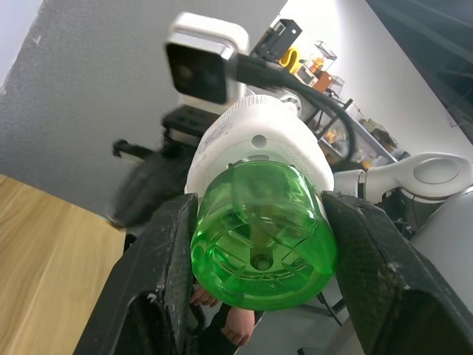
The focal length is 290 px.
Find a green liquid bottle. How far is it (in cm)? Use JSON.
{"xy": [259, 237], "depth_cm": 8.2}
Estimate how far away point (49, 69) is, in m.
0.60
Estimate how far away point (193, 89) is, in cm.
18.5
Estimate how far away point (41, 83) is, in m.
0.60
